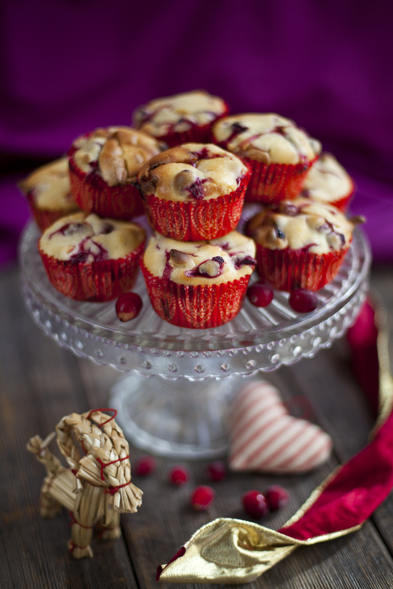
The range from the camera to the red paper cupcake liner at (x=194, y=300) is 52.5 centimetres.
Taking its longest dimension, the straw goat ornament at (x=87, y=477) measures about 8.3 centimetres.
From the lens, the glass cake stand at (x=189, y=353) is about 52.8 centimetres away.
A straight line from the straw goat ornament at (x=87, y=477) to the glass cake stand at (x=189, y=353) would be 9.7 centimetres long.
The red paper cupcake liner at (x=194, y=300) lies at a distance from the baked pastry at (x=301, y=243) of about 8.0 centimetres.
